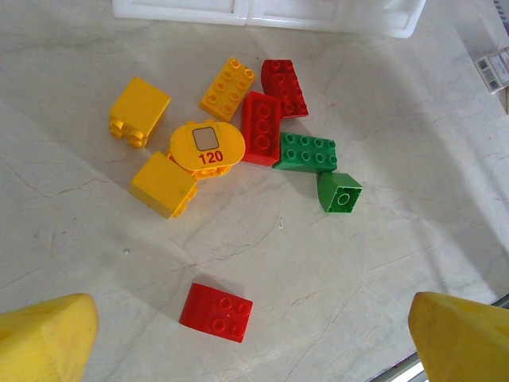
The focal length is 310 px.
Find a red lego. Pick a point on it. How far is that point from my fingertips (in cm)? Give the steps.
Where the fingertips would meet: at (252, 310), depth ~ 9.3 cm
Red lego: at (215, 312), depth ~ 23.6 cm
Ahead = object depth - fingertip depth = 23.6 - 9.3 = 14.3 cm
Right of the fingertips ~ -2.7 cm
Down from the fingertips ~ 5.6 cm
Total distance = sqrt(ahead**2 + right**2 + down**2) = sqrt(14.3**2 + (-2.7)**2 + 5.6**2) = 15.6 cm
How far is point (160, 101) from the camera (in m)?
0.242
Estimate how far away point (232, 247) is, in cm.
27.0
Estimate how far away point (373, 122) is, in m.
0.379
